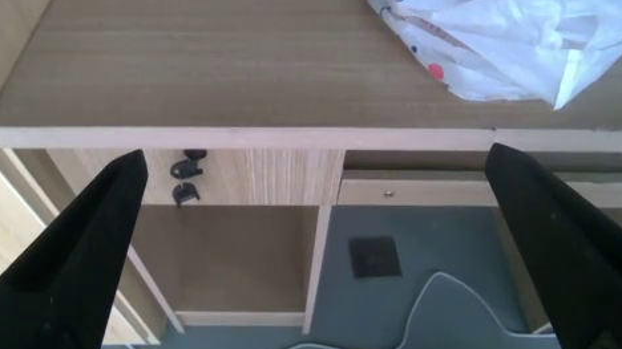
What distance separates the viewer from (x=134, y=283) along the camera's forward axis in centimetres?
71.3

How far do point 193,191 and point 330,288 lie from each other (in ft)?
2.224

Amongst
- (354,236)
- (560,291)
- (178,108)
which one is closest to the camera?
(560,291)

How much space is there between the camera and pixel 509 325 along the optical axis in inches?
39.86

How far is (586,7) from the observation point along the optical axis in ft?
1.112

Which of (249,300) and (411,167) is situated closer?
(411,167)

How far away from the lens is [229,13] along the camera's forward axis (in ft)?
1.496

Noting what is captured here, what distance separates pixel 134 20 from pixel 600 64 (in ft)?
1.382

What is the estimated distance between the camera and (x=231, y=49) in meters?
0.423

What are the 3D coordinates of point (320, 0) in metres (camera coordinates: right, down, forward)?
(0.010, -0.190, 0.480)

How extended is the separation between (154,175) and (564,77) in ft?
1.193

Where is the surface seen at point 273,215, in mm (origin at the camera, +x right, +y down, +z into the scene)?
(-87, 93, 971)

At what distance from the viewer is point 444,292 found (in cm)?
104.7

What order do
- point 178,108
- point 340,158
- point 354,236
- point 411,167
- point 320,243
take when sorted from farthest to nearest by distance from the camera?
point 354,236 → point 320,243 → point 411,167 → point 340,158 → point 178,108

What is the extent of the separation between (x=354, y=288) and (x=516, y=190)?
0.954m

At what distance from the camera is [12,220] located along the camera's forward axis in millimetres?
452

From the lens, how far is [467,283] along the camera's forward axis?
3.490 ft

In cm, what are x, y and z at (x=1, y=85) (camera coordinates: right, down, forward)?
(-28.0, -8.1, 37.0)

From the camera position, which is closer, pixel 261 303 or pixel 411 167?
pixel 411 167

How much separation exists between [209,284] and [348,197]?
499mm

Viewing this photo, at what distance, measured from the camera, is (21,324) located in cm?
7.0

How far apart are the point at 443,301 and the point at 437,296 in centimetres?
1.6

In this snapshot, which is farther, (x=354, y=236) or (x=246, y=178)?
(x=354, y=236)
